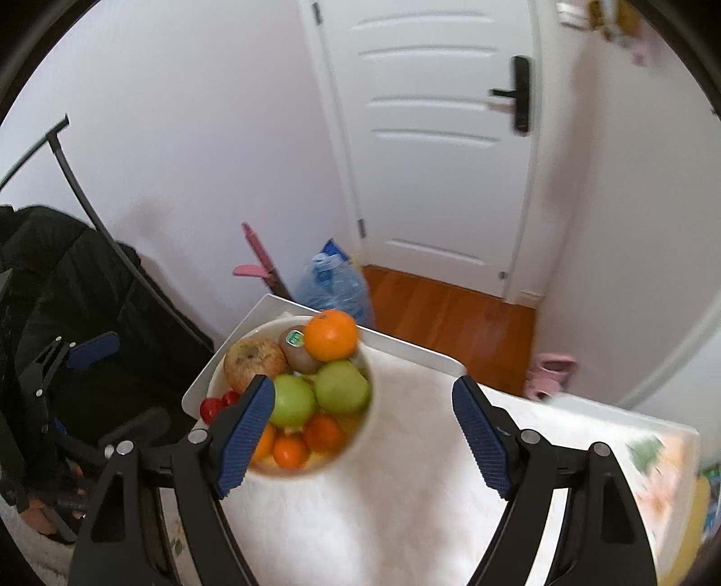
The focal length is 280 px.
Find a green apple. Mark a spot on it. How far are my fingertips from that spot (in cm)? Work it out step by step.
Where the fingertips would meet: at (363, 383), depth ≈ 12.9 cm
Green apple: at (341, 387), depth ≈ 24.9 cm
Ahead = object depth - fingertip depth = 24.9 - 12.9 = 12.0 cm
Right of the fingertips ≈ -1.9 cm
Down from the fingertips ≈ 3.8 cm
Straight-line distance = sqrt(ahead^2 + right^2 + down^2) = sqrt(12.0^2 + (-1.9)^2 + 3.8^2) = 12.7 cm
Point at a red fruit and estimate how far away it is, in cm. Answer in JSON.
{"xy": [211, 405], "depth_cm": 24.5}
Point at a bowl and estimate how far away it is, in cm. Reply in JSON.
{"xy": [319, 462], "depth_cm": 24.2}
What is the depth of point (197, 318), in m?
0.746
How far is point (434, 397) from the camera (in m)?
0.277
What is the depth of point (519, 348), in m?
1.071
